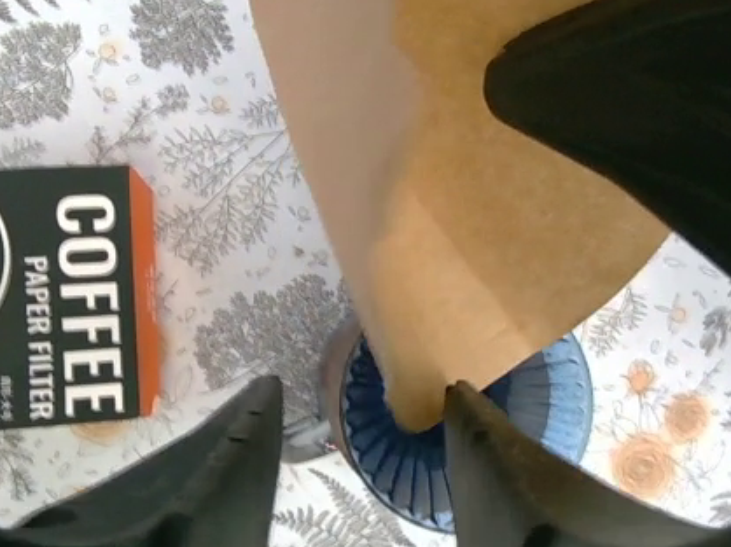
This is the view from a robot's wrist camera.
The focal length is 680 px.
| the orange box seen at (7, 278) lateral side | Left. |
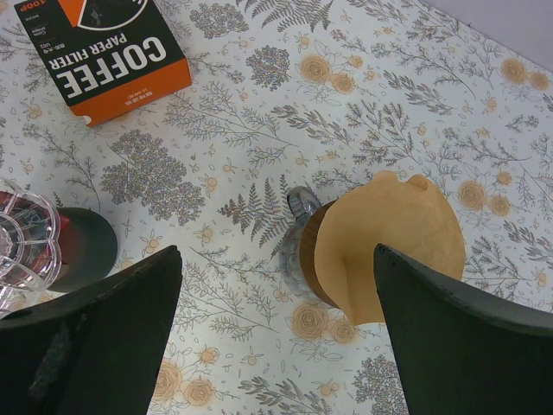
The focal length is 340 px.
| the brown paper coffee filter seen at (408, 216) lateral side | Right. |
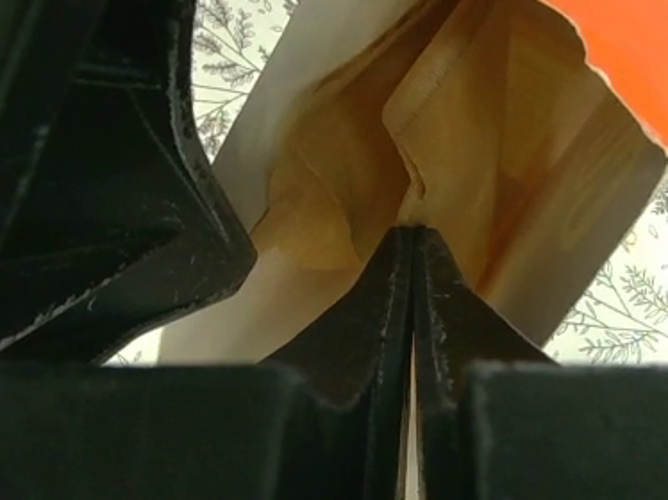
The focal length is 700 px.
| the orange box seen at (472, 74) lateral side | Right. |
